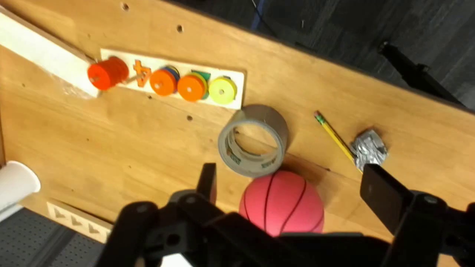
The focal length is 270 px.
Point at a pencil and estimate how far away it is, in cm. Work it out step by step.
Pixel: (317, 115)
Endpoints: (314, 112), (354, 160)
Size in pixels = √((354 − 314)² + (160 − 112)²) = 62 px
True size ≈ 8.6 cm
Distance = focal length × true size / size in pixels = 270 × 8.6 / 62 = 37.5 cm
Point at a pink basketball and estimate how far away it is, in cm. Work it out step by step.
Pixel: (281, 205)
Endpoints: (239, 206), (320, 199)
Size in pixels = √((320 − 239)² + (206 − 199)²) = 81 px
True size ≈ 10.1 cm
Distance = focal length × true size / size in pixels = 270 × 10.1 / 81 = 33.7 cm
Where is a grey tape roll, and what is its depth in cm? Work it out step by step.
Pixel: (253, 165)
Endpoints: (242, 174), (264, 105)
Size in pixels = √((264 − 242)² + (174 − 105)²) = 72 px
True size ≈ 9.7 cm
Distance = focal length × true size / size in pixels = 270 × 9.7 / 72 = 36.4 cm
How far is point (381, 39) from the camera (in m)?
1.165
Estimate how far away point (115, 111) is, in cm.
45.3
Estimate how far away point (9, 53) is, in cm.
45.5
